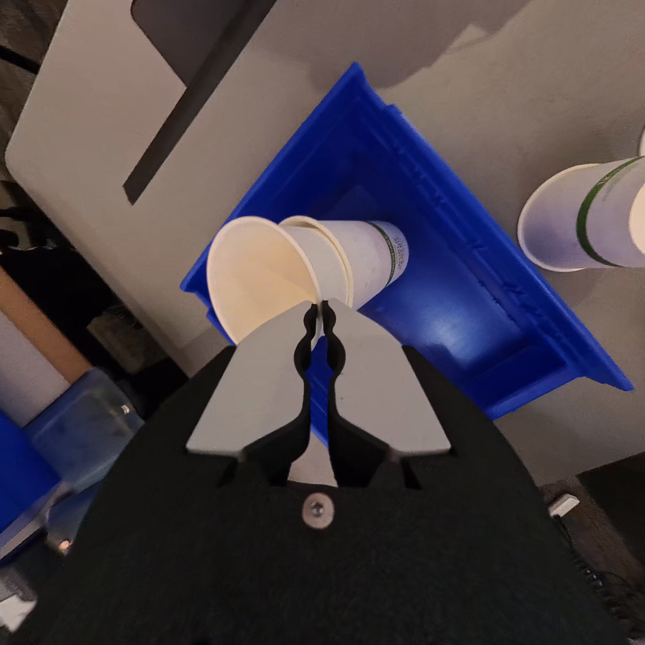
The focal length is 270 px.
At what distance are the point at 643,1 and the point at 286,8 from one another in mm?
280

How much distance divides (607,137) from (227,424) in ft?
1.154

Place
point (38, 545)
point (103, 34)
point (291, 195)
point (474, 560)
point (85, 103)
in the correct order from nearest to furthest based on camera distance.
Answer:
point (474, 560) → point (291, 195) → point (103, 34) → point (85, 103) → point (38, 545)

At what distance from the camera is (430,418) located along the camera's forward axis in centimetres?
7.0

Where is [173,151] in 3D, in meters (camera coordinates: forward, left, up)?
(0.313, 0.172, 0.198)

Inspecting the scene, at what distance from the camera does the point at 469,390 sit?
302 millimetres

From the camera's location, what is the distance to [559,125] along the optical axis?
229 millimetres

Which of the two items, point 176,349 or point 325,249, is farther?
point 176,349

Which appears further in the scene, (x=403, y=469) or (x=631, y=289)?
(x=631, y=289)

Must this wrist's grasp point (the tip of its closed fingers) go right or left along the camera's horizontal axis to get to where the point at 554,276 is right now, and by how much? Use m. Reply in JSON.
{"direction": "right", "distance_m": 0.224}

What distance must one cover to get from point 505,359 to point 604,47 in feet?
0.875

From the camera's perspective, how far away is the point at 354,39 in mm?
245

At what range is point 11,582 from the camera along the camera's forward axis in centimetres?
37.9

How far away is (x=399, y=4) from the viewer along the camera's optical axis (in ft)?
0.758

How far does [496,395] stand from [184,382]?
423 millimetres

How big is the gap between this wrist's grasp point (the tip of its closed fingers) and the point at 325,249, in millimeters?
31

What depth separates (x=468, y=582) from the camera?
41 mm

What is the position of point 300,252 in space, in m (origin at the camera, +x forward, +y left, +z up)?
(0.129, 0.011, 0.033)

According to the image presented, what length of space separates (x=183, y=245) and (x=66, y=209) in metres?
0.185

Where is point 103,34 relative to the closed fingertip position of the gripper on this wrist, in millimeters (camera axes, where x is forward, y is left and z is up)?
(151, 236, 303)

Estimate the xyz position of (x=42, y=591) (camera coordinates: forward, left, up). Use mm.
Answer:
(379, 393, -377)

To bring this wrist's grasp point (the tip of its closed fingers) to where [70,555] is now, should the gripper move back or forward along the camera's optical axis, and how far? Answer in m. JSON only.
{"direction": "back", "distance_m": 0.096}

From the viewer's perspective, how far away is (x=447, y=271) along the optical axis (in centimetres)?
27.9

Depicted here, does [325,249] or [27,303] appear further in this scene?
[27,303]

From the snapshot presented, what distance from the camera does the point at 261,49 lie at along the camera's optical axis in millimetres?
264

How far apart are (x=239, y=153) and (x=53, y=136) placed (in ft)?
0.846

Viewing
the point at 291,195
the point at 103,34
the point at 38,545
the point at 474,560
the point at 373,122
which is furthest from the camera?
the point at 38,545
